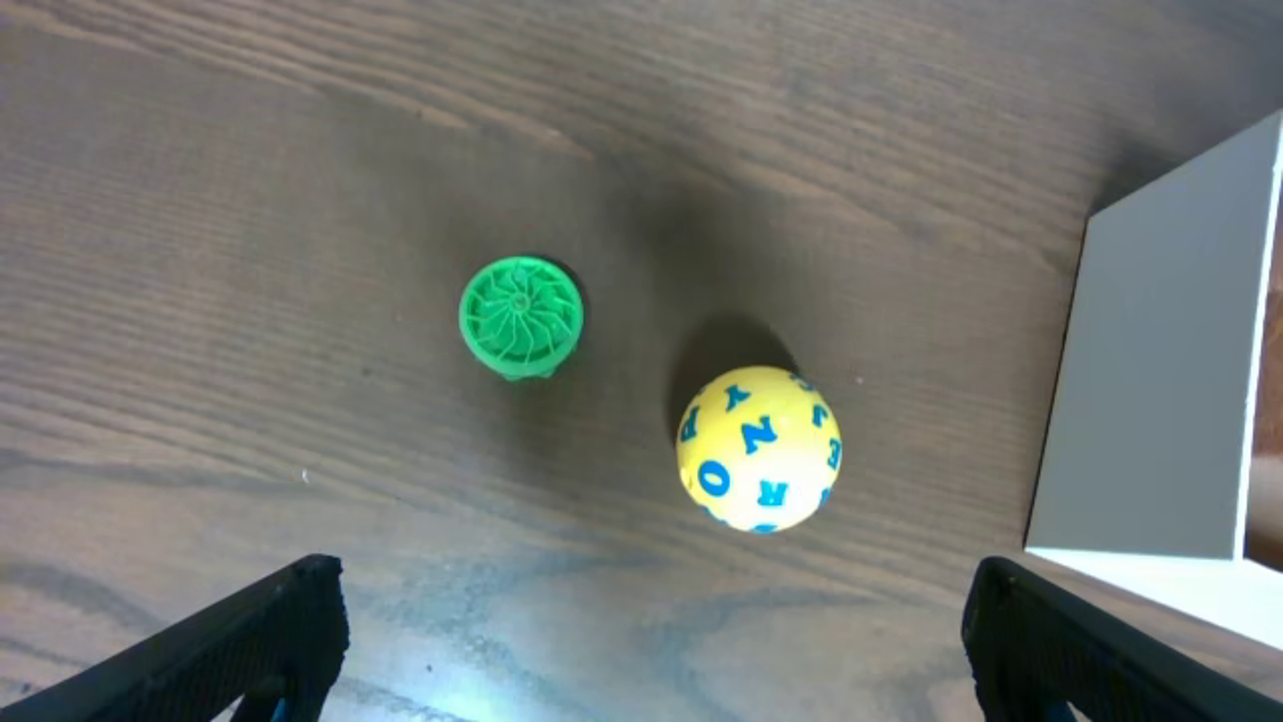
Length of the straight line joining the yellow ball at pixel [758, 440] and the green toy at pixel [524, 301]?

0.114 m

Can you estimate how wide the green toy at pixel [524, 301] actually is?

0.052 m

Determine the physical width of the yellow ball at pixel [758, 440].

0.062 m

Which of the green toy at pixel [524, 301] and the yellow ball at pixel [758, 440] is at the greater distance from the camera?

The green toy

